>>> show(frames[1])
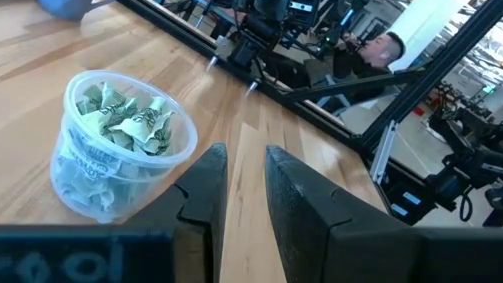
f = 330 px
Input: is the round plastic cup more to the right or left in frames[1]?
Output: left
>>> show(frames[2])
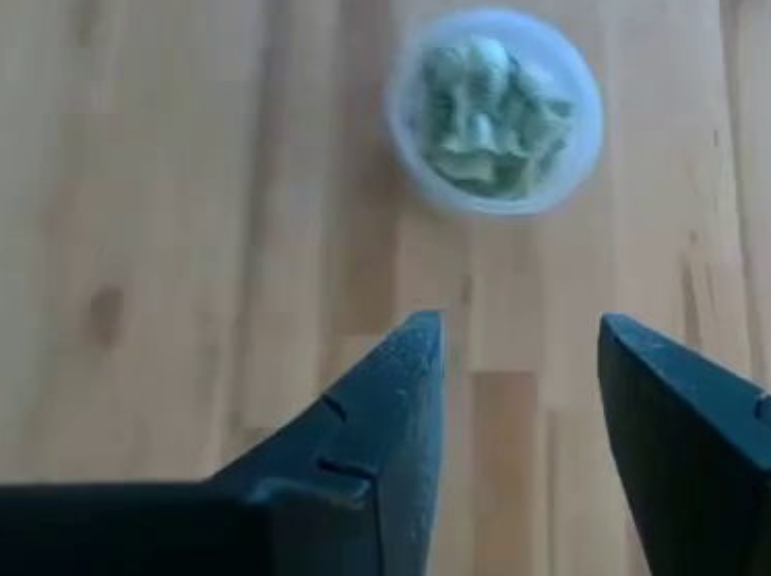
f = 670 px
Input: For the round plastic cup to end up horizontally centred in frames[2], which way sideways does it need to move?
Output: left
